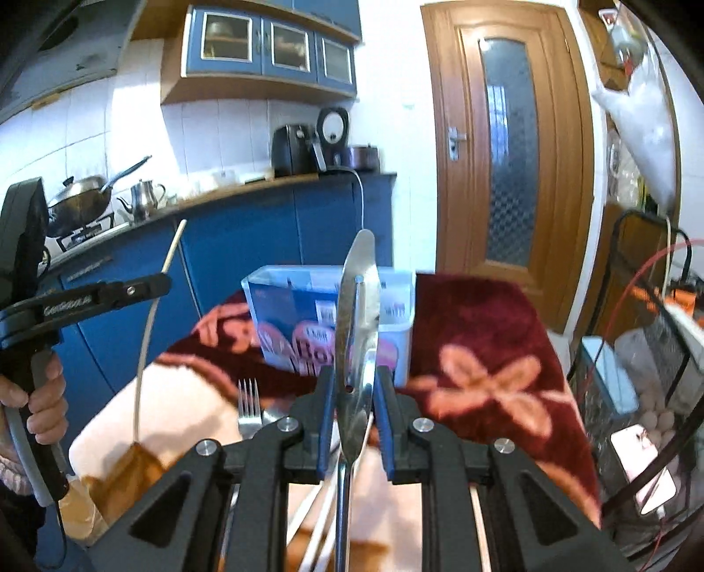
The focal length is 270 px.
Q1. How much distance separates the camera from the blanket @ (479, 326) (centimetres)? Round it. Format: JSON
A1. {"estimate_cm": 37}

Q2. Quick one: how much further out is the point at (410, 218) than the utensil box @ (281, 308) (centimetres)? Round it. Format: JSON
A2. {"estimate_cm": 127}

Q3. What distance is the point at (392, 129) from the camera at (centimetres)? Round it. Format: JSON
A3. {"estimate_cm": 133}

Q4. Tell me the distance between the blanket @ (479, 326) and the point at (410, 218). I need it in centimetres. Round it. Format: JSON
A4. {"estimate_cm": 131}

